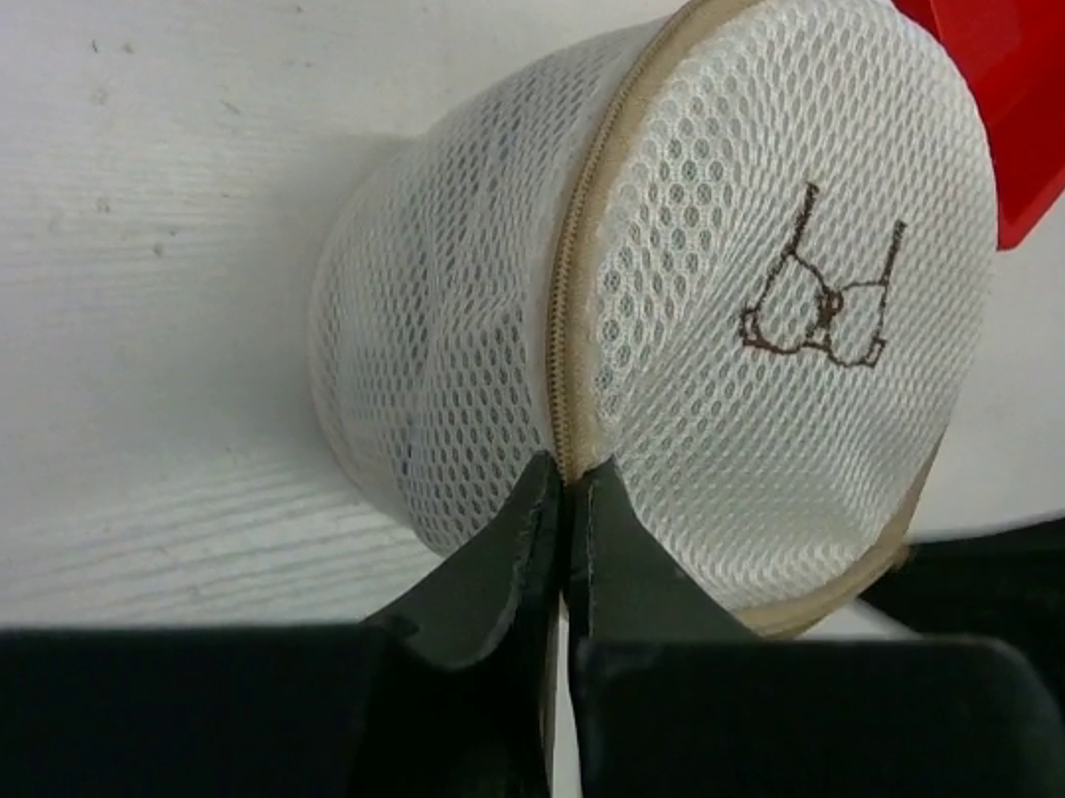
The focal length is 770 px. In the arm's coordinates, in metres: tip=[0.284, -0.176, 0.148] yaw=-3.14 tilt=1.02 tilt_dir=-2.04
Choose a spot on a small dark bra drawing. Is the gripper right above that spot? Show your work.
Small dark bra drawing: at (824, 289)
Going straight down, the gripper lands at: (352, 406)
Offset right in the picture ~ 0.056 m
Offset up in the picture ~ 0.034 m
Picture right, in the arm's axes = (cos(yaw), sin(yaw)) = (cos(-3.14), sin(-3.14)) = (-1.000, -0.002)
Picture up, in the arm's axes = (-sin(yaw), cos(yaw)) = (0.002, -1.000)
Move = offset right * picture right + offset up * picture up = 0.056 * (-1.000, -0.002) + 0.034 * (0.002, -1.000) = (-0.056, -0.034) m
Goal = tip + move = (0.284, -0.176) + (-0.056, -0.034) = (0.228, -0.210) m
Distance to move = sqrt((-0.056)**2 + (-0.034)**2) = 0.066 m
Lined up (within 0.02 m)? 0.066 >= 0.02, so no
